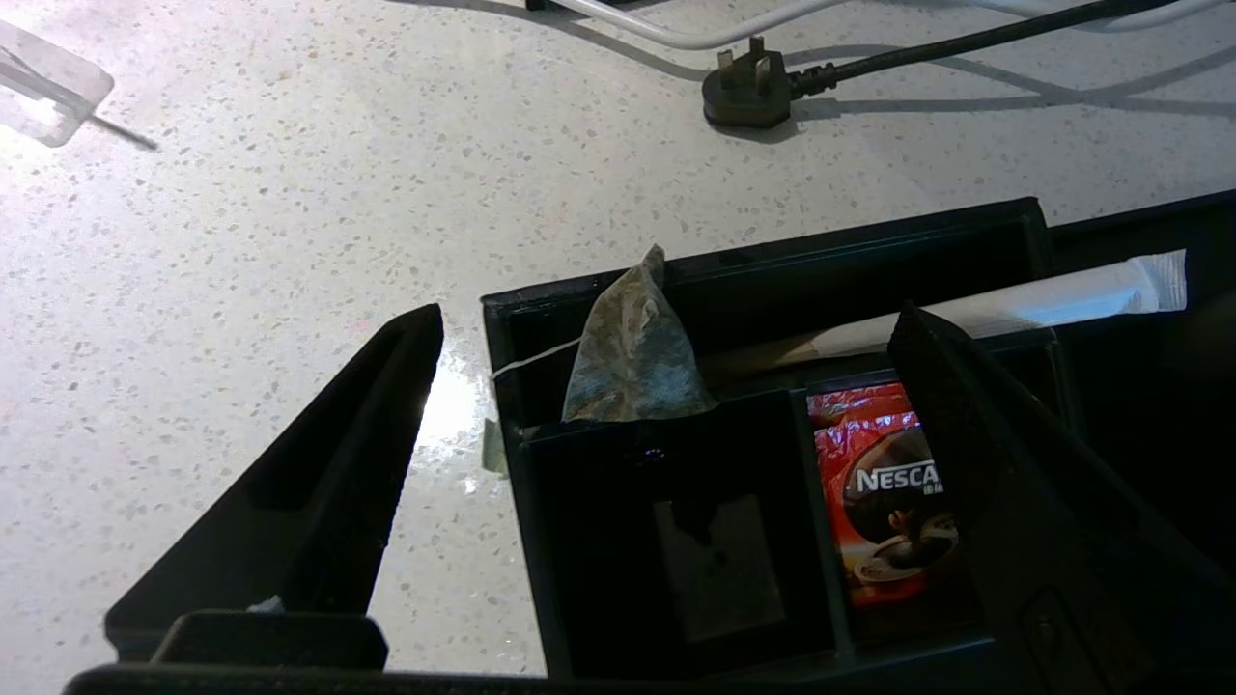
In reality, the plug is 4 cm wide.
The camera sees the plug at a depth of 28 cm.
